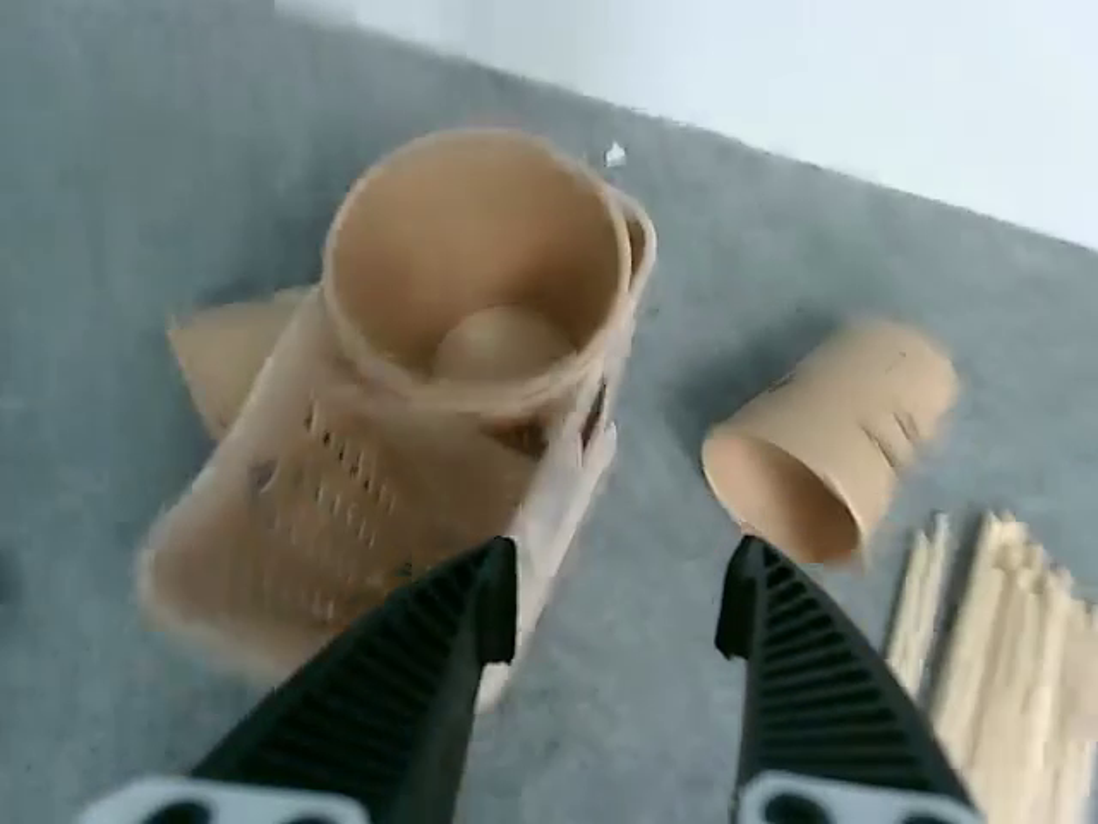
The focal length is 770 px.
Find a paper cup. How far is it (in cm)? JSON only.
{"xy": [783, 484], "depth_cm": 33.5}
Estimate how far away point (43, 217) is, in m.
0.388
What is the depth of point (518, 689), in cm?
30.9
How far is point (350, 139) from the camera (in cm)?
40.5
